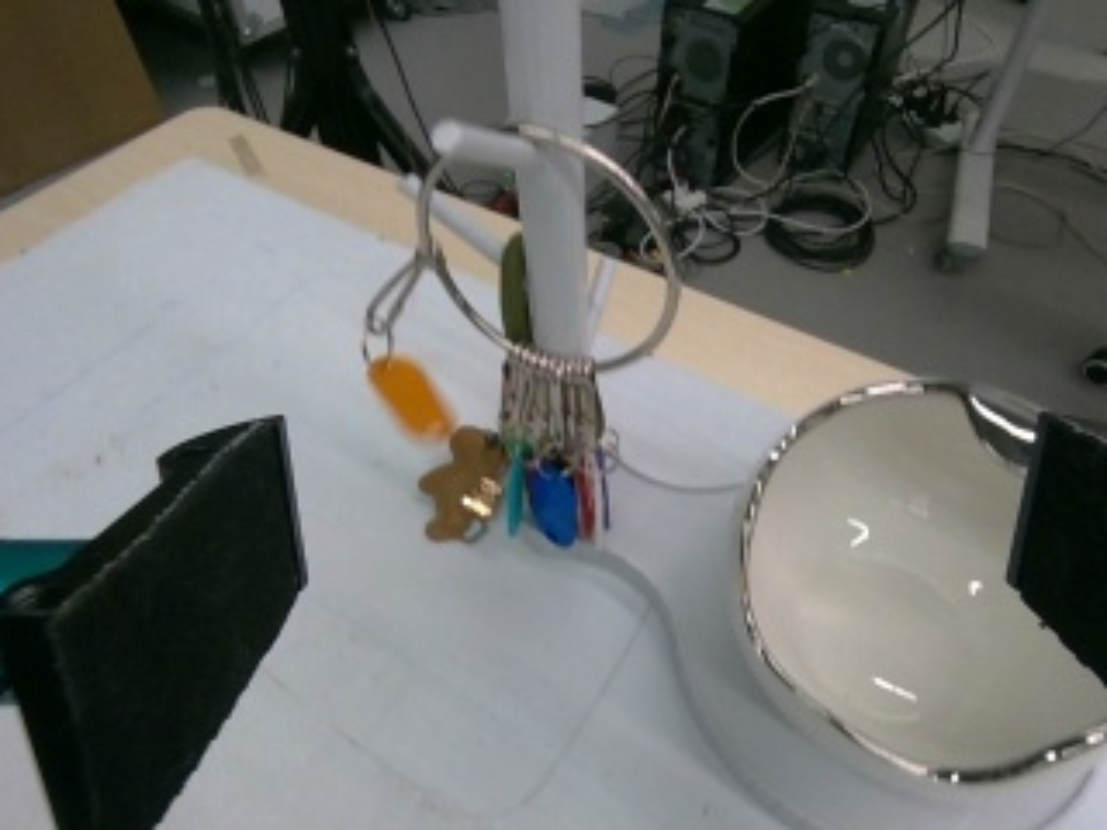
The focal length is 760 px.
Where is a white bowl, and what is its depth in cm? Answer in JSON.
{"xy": [911, 665], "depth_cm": 28.1}
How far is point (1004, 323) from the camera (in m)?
1.347
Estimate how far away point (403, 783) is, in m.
0.279
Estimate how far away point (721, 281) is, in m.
1.439
